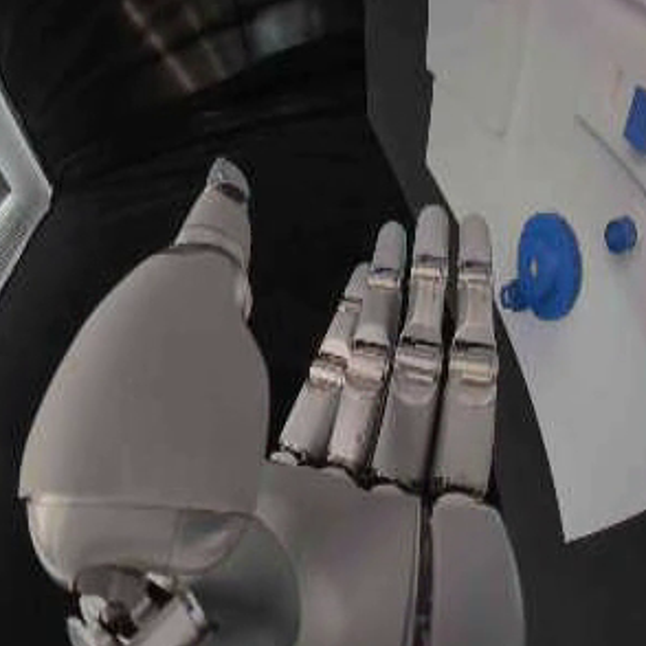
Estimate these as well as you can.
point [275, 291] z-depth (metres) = 0.809
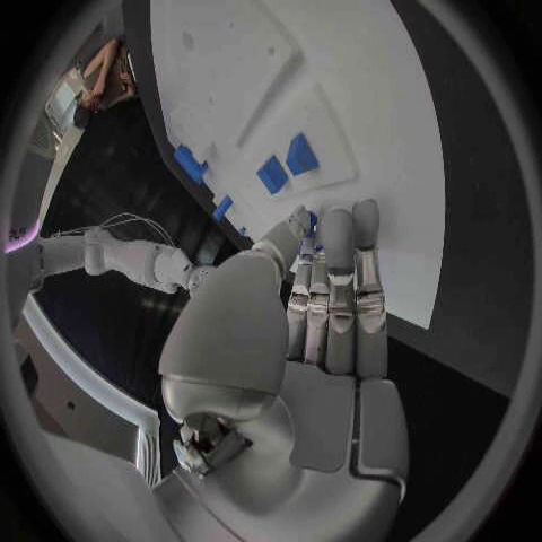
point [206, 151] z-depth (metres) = 0.168
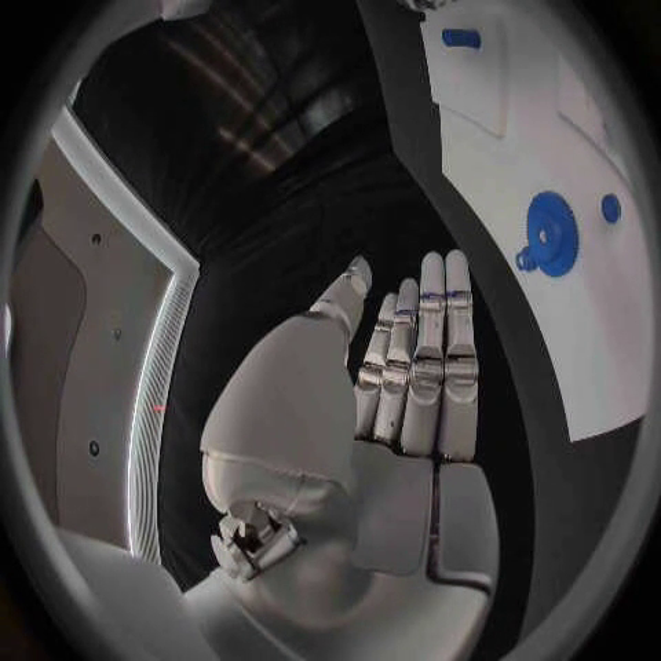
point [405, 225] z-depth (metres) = 0.739
